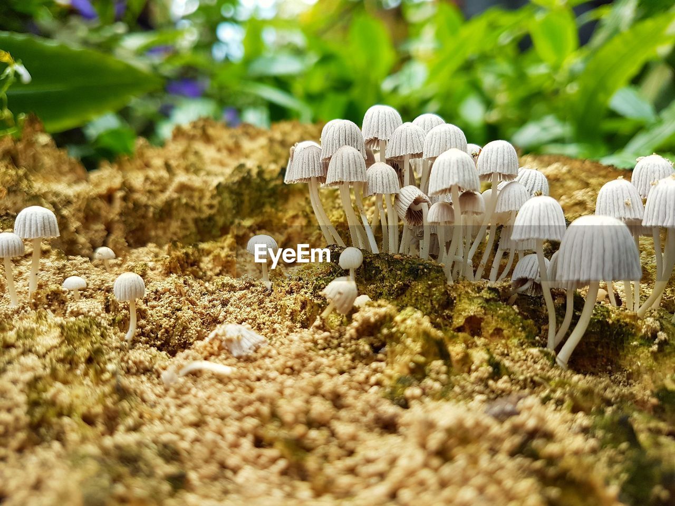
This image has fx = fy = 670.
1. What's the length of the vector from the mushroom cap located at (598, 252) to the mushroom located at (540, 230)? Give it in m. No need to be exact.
0.01 metres
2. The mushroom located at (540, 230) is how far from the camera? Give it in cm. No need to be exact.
12 centimetres
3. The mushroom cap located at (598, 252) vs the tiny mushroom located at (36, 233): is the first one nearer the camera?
yep
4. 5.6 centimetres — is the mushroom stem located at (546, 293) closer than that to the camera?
nope
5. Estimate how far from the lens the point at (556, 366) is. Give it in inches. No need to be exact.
5 inches
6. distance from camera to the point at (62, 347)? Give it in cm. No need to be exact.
12 centimetres
